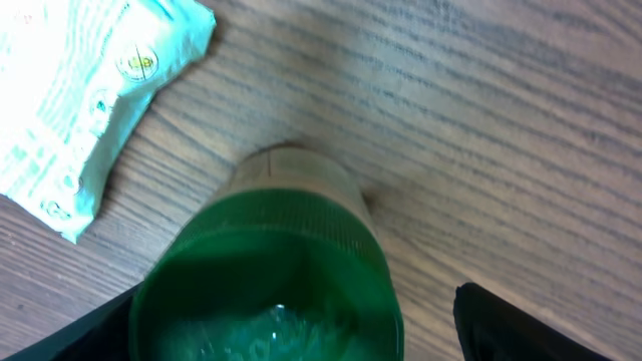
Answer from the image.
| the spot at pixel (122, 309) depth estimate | 72 millimeters |
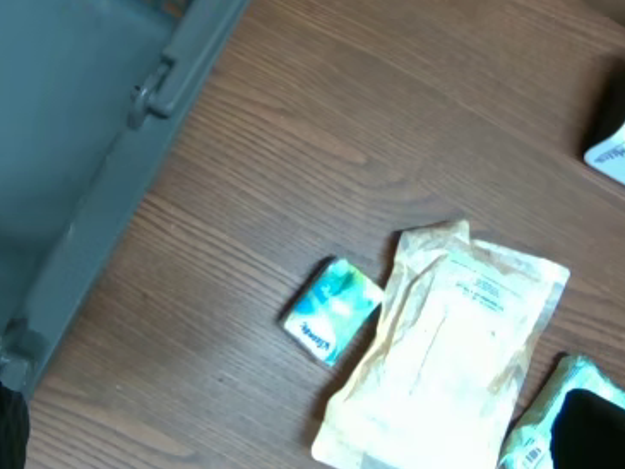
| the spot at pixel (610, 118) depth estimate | 511 millimeters |
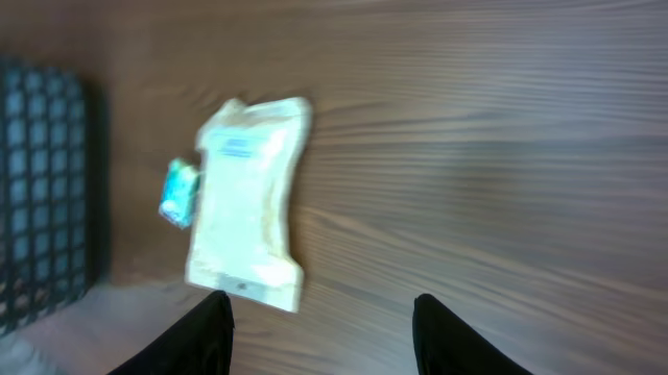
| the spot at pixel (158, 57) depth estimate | 455 millimeters |
